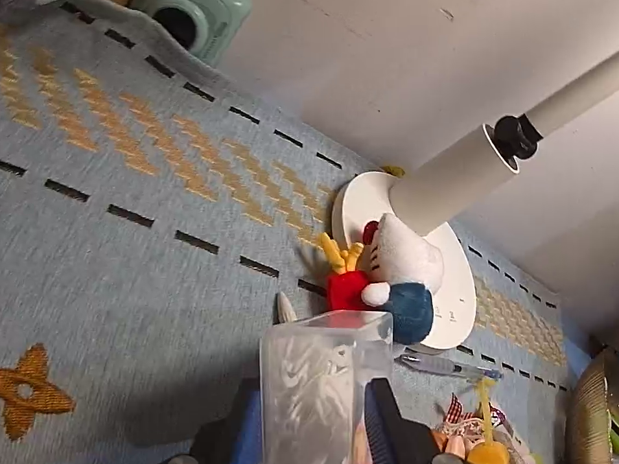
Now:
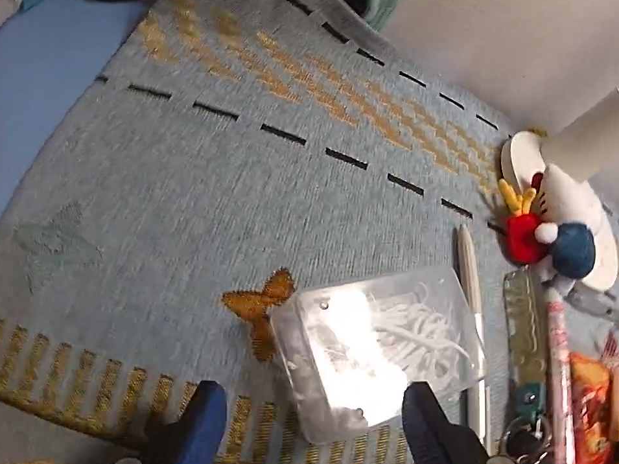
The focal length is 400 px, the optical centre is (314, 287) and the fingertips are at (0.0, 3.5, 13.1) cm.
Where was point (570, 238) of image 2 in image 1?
[405, 300]
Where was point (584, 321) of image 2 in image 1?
[424, 383]
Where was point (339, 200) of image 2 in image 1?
[112, 265]
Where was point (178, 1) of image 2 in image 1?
out of view
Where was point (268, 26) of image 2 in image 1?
[88, 62]
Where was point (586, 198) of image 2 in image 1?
[428, 253]
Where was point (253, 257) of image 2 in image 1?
[12, 331]
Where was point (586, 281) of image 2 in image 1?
[426, 343]
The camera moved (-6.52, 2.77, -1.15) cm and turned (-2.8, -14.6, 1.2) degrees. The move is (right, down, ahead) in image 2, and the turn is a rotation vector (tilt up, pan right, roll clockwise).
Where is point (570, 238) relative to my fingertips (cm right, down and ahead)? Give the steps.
Same point in image 1: (405, 300)
Lens distortion: too large to triangulate
Depth ≈ 22.0 cm
Right of the camera ≈ 16.7 cm
Down from the camera ≈ -3.2 cm
Offset = (right, down, depth) - fingertips = (16.7, -3.2, 22.0) - (0.0, 3.5, 13.1) = (16.7, -6.7, 8.9) cm
Between the fingers? no
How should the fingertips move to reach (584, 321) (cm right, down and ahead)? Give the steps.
Same point in image 1: (424, 383)
Lens distortion: noticeable, but triangulation still works here
With the camera's turn undone = (424, 383) rotated by (2.8, 14.6, -1.2) degrees = (545, 368)
Parallax in y = 368 - 321 = 47 px
Pixels from centre = 368 - 287 = 81 px
Depth = (focal length · move down - pixels from centre · move ahead) / parallax = (400 · 2.77 - 81 · (-1.15)) / 47 = (1108 - (-93.15)) / 47 = 1201.15 / 47 = 25.6 cm
Right of the camera ≈ 20.8 cm
Down from the camera ≈ 2.6 cm
Offset = (right, down, depth) - fingertips = (20.8, 2.6, 25.6) - (0.0, 3.5, 13.1) = (20.8, -0.9, 12.5) cm
Between the fingers? no
